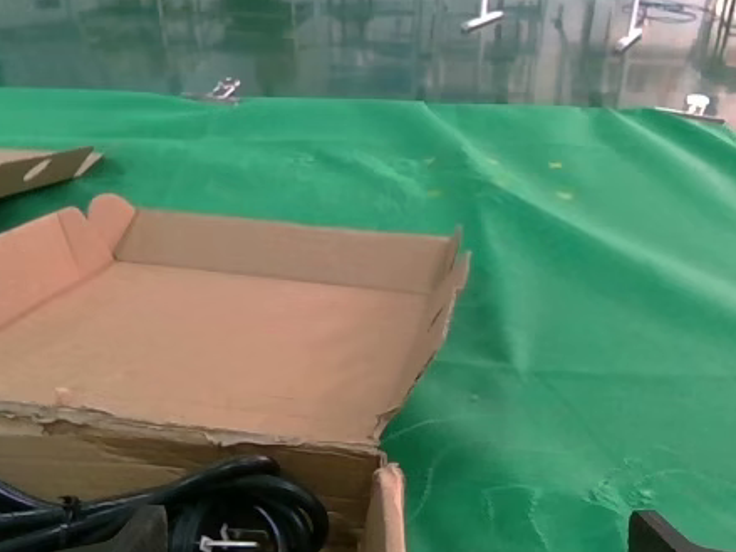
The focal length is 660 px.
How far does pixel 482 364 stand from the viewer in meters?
0.367

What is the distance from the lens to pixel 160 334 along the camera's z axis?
0.364 m

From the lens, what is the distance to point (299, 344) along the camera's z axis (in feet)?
1.170

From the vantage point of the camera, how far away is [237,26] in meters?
3.894

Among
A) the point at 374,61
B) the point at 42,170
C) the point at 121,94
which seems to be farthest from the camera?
the point at 374,61

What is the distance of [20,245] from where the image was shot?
0.384 m

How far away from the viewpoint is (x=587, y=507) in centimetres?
29.1

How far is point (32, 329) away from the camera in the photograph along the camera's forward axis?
364mm

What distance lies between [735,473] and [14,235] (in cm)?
40.1

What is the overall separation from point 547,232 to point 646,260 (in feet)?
0.233

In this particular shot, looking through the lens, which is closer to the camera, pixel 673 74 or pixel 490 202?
pixel 490 202

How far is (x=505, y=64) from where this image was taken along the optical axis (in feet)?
10.467

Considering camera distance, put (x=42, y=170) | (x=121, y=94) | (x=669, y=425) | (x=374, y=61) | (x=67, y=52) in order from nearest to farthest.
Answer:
1. (x=669, y=425)
2. (x=42, y=170)
3. (x=121, y=94)
4. (x=374, y=61)
5. (x=67, y=52)

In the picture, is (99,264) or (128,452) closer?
(128,452)

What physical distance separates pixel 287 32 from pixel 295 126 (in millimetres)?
3379

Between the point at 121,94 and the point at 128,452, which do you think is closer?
the point at 128,452

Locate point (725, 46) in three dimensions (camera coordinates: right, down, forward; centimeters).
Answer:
(184.7, -118.8, 331.0)

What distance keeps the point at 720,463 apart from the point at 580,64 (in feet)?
10.444

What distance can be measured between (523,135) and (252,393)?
427 mm

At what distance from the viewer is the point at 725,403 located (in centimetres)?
34.0

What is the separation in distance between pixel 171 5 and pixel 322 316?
4516 millimetres

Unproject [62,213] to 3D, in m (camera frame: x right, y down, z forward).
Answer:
(-0.194, -0.040, 0.417)

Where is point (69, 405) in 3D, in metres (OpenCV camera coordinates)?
(-0.132, 0.057, 0.292)
